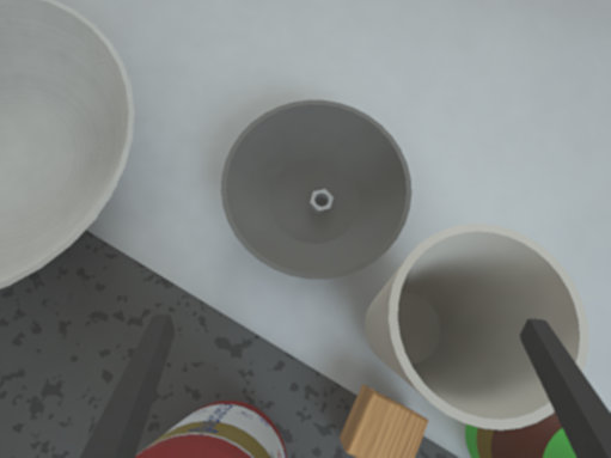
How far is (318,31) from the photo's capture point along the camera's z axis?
11.67 inches

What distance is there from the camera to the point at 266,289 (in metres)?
0.25

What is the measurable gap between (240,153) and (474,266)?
14.2 centimetres

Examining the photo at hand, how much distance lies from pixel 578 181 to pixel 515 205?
0.05 meters

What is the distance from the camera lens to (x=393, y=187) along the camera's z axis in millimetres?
244

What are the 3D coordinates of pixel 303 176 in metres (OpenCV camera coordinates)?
(-0.002, -0.034, 0.263)

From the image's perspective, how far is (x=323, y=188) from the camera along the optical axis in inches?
10.29

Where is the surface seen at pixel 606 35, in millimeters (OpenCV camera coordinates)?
(223, -143, 302)

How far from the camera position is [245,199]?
246mm

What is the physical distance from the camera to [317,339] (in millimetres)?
241

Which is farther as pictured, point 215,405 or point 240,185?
point 240,185

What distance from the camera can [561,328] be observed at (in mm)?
146

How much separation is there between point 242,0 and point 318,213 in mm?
174

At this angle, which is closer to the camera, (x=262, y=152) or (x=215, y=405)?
(x=215, y=405)

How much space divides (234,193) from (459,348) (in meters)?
0.15

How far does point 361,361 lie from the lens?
0.783 ft

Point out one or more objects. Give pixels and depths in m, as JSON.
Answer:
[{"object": "cup", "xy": [476, 323], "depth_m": 0.202}, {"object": "cube", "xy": [382, 427], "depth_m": 0.200}, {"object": "bowl", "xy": [306, 165], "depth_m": 0.265}, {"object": "nut", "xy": [322, 194], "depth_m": 0.255}]

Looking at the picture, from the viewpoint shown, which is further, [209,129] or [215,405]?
[209,129]
